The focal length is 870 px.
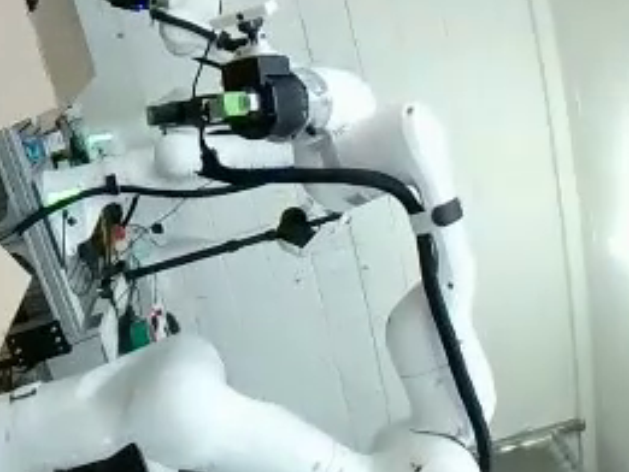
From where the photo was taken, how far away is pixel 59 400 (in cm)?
95.7

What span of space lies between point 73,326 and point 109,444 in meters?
1.095

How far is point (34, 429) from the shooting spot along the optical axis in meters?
0.940

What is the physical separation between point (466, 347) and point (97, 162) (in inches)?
53.36

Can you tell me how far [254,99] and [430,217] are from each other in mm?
244

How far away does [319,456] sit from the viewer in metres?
0.997

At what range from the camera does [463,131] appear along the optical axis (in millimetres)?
3295

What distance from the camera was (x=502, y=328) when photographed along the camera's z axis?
3.577 m

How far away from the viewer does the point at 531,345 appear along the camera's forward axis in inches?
142.84

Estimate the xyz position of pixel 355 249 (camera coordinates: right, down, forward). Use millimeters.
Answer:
(163, 49, 3455)

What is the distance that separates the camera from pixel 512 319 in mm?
3577

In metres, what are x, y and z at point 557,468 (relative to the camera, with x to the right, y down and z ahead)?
(1.145, 1.035, 3.850)

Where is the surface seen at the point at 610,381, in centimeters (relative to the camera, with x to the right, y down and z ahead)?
(126.1, 57.6, 352.8)

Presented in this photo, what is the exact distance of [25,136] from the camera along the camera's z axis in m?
1.897

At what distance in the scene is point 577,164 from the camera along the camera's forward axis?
3.406m

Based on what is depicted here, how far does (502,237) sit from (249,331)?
42.66 inches
